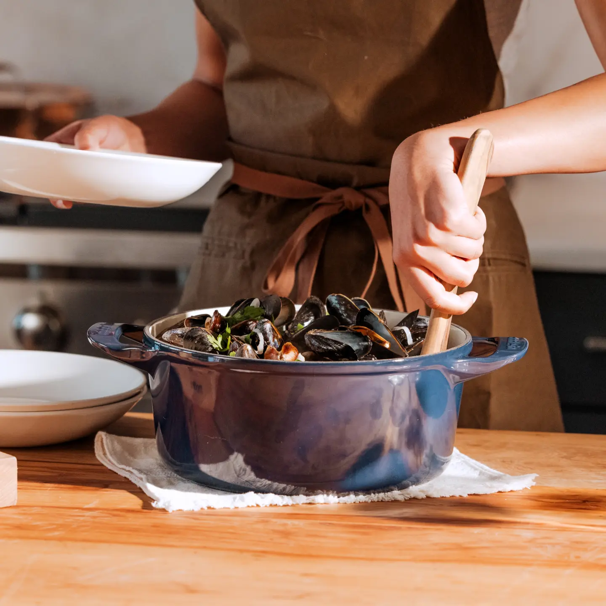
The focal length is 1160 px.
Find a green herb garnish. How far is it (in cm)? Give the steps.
Position in the image: (245, 315)
Endpoints: (227, 320), (264, 310)
Size in the image = √((264 − 227)² + (320 − 310)²) = 38 px
True size ≈ 3.3 cm
Depth = focal length × true size / size in the image = 1160 × 3.3 / 38 = 100.7 cm
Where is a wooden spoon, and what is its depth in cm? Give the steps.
Position in the image: (473, 194)
Endpoints: (433, 352), (484, 128)
Size in the image = √((484 − 433)² + (352 − 128)²) = 230 px
True size ≈ 18.4 cm
Depth = focal length × true size / size in the image = 1160 × 18.4 / 230 = 92.8 cm
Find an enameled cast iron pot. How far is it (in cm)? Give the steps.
Position in the image: (304, 410)
Endpoints: (88, 337), (522, 356)
Size in the image = √((522 − 88)² + (356 − 337)²) = 434 px
True size ≈ 33.4 cm
Depth = focal length × true size / size in the image = 1160 × 33.4 / 434 = 89.3 cm
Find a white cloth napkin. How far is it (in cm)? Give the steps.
Position in the image: (198, 495)
Endpoints: (100, 462), (534, 483)
Size in the image = √((534 − 100)² + (483 − 462)²) = 435 px
True size ≈ 35.2 cm
Depth = focal length × true size / size in the image = 1160 × 35.2 / 435 = 93.9 cm
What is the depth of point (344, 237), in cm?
135.1
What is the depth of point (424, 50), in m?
1.312
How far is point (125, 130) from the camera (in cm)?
135.4
